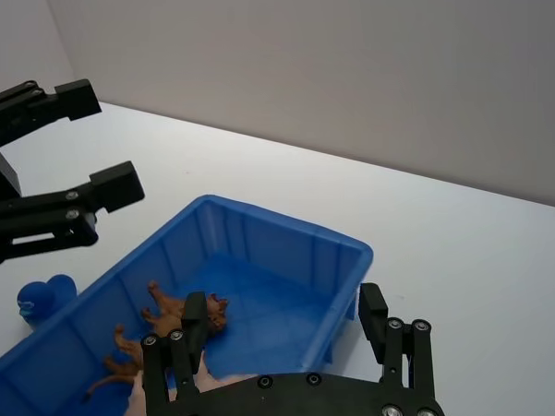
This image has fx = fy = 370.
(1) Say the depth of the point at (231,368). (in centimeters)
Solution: 29.3
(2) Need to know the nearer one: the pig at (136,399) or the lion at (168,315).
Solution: pig
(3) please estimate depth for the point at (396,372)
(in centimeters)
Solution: 13.4
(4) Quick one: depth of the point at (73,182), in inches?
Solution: 20.9
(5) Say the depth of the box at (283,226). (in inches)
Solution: 12.6
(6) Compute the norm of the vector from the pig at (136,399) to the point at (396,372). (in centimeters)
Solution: 18.9
